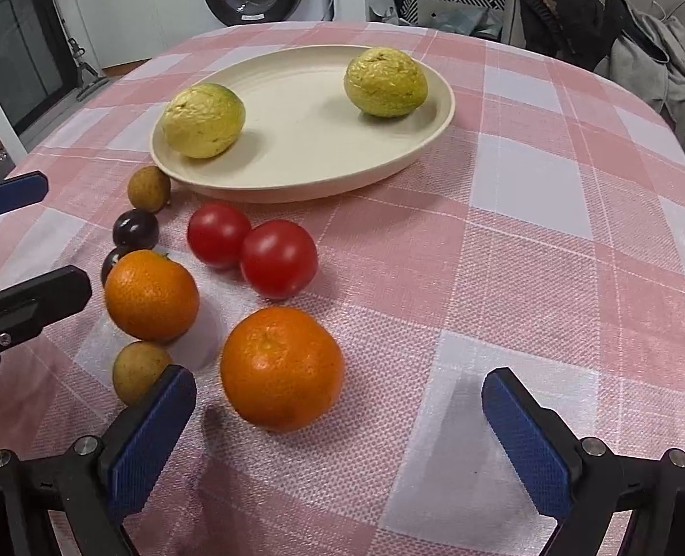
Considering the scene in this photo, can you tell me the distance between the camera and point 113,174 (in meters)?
0.218

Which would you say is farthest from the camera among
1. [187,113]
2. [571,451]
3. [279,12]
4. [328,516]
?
[279,12]

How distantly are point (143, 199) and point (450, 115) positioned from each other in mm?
175

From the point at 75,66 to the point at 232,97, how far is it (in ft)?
8.181

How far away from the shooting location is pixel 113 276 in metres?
0.115

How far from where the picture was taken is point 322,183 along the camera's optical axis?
147 mm

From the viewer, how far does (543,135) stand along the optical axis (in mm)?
209

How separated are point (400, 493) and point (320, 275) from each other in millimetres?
93

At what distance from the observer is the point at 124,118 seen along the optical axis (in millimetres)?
278

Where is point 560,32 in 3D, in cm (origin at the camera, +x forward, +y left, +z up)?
(59.7, -55.3, 61.8)

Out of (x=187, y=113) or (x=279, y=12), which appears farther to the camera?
(x=279, y=12)

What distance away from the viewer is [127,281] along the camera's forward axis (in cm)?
11.2

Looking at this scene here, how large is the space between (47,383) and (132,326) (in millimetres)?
80

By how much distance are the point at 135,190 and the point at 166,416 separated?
13.5 cm

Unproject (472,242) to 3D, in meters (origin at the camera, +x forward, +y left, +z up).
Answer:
(0.156, -0.061, 0.017)

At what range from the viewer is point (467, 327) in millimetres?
132

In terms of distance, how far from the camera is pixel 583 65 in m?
0.655

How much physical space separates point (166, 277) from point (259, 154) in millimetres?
115

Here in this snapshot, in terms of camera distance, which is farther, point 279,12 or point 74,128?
point 279,12

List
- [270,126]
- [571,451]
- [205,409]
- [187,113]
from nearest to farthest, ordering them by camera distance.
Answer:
[571,451] < [205,409] < [187,113] < [270,126]

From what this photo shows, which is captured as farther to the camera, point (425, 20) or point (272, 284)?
point (425, 20)

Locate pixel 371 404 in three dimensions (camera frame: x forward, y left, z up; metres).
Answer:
(0.118, -0.010, -0.045)

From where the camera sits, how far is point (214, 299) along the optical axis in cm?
14.8
